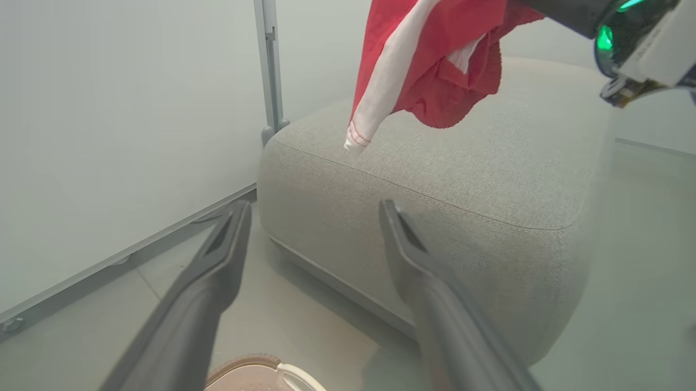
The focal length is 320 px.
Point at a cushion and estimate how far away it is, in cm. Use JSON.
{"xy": [477, 167], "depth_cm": 42.9}
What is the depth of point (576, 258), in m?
0.350
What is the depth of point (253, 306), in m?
0.643
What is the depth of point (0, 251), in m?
0.531
